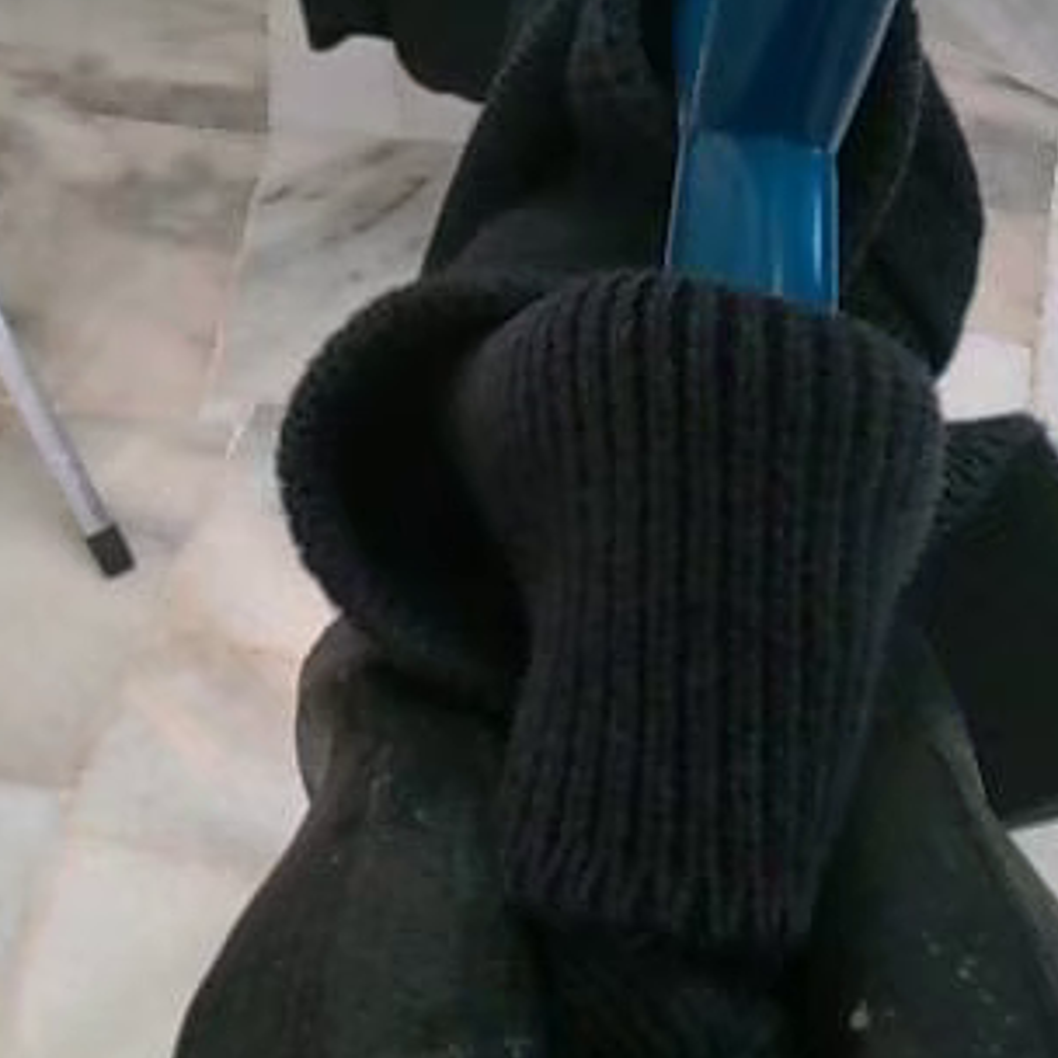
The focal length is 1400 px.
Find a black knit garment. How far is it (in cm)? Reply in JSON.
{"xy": [701, 461], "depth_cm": 5.9}
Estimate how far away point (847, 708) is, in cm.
6.1
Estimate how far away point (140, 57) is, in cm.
125.2
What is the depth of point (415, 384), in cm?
7.4
